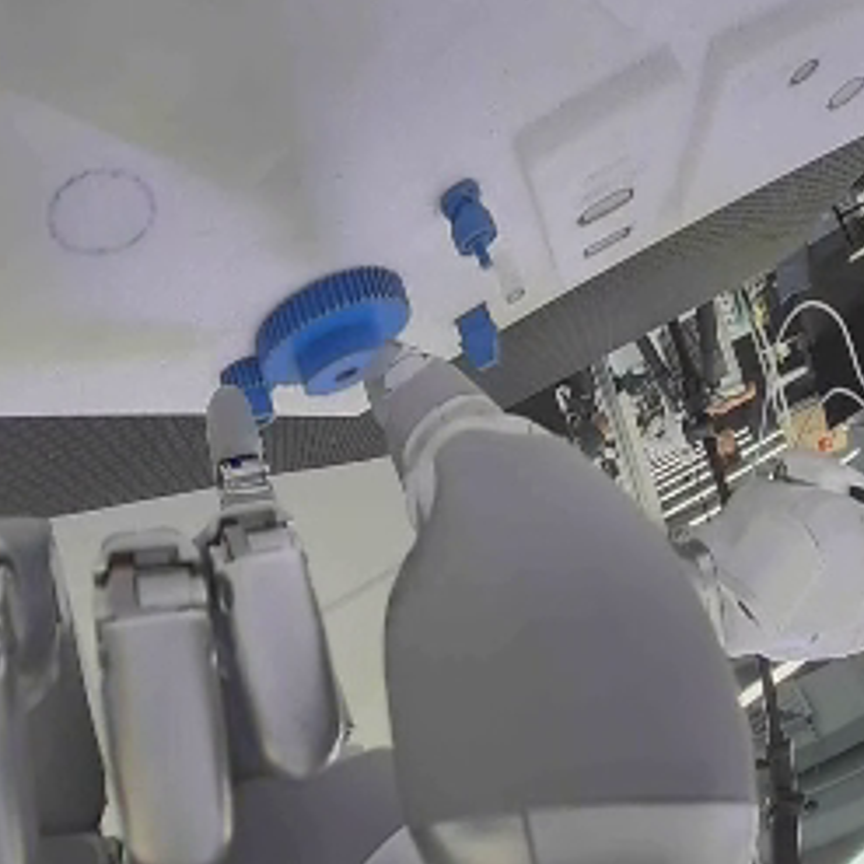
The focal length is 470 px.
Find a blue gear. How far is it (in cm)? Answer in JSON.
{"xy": [323, 337], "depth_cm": 16.4}
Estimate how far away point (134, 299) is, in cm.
11.8
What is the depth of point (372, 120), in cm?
9.6
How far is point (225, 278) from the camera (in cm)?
12.9
